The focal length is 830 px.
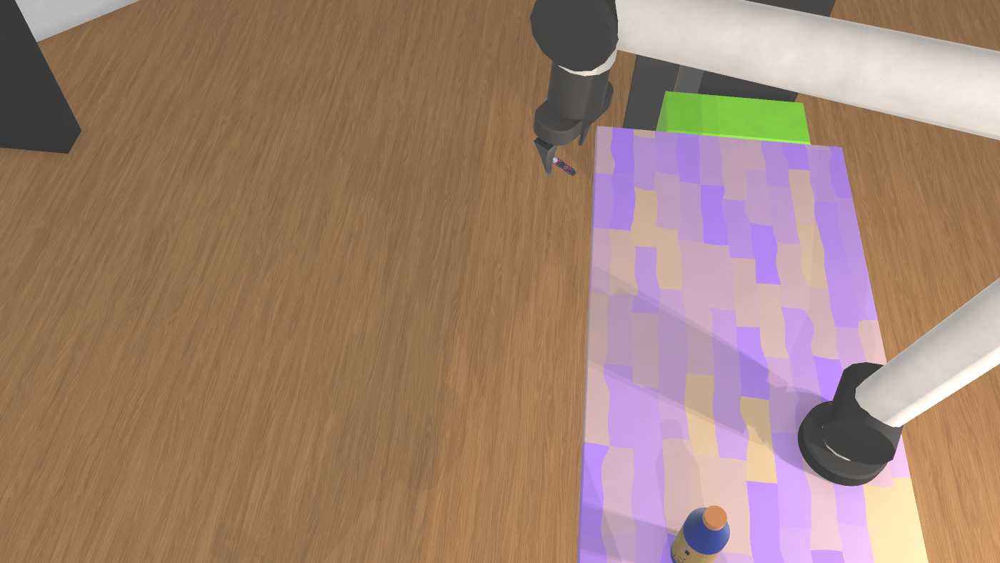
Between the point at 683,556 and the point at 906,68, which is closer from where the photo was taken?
the point at 906,68

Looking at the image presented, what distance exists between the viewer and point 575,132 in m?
1.080

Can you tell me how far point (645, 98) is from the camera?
2.475m

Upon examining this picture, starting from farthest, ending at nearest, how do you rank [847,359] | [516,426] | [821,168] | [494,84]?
[494,84], [516,426], [821,168], [847,359]

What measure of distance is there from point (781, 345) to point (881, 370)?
290 mm

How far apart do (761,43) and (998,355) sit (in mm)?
488

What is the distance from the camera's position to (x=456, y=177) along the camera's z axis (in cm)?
253.9

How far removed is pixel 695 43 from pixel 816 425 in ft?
2.351

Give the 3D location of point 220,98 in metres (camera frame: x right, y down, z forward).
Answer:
(-0.917, -0.601, 2.721)

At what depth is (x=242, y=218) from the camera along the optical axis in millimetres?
2418

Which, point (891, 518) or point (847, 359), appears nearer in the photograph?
point (891, 518)

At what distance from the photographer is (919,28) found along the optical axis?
3.044 metres

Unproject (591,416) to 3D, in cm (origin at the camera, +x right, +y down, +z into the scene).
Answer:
(15.1, 22.2, 136.7)

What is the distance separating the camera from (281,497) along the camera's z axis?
1.922 meters

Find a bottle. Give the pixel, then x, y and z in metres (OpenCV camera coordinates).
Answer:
(701,536), at (0.273, 0.346, 1.125)

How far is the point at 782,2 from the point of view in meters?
1.981

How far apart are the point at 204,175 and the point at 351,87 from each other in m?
0.574

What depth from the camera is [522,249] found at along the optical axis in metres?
2.378
